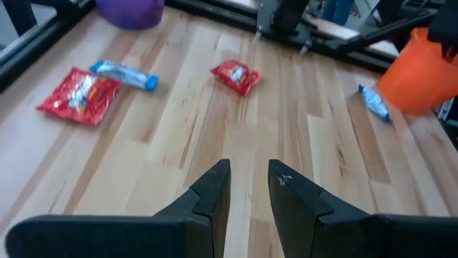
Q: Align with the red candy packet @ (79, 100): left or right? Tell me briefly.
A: Left, I think.
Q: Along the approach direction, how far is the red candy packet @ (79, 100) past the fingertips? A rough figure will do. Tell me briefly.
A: Looks like 18 centimeters.
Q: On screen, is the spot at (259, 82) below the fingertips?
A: No.
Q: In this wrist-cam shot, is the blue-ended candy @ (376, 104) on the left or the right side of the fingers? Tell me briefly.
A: Right, I think.
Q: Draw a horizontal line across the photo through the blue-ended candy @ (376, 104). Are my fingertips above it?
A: No.
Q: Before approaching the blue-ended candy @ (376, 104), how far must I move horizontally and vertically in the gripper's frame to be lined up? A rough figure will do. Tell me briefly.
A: You'd move 27 centimeters to the right and 5 centimeters down.
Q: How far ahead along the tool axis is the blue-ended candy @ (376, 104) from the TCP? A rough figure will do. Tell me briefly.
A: Roughly 33 centimeters.
